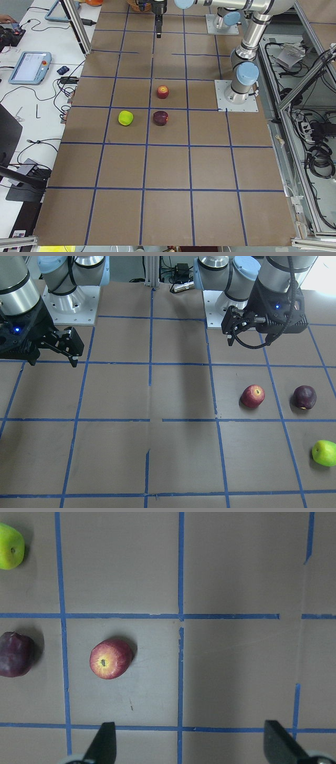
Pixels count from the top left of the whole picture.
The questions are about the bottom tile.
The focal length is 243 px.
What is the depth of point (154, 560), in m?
0.472
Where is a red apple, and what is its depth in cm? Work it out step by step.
Location: (110, 659)
Opposite edges: (92, 671), (129, 646)
Apparent size = √((129 - 92)² + (671 - 646)²) = 45 px
Real size ≈ 8.2 cm
Distance from the camera = focal length · real size / apparent size = 243 · 8.2 / 45 = 44.3 cm
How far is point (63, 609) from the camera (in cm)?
49.1
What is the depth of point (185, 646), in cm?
49.3
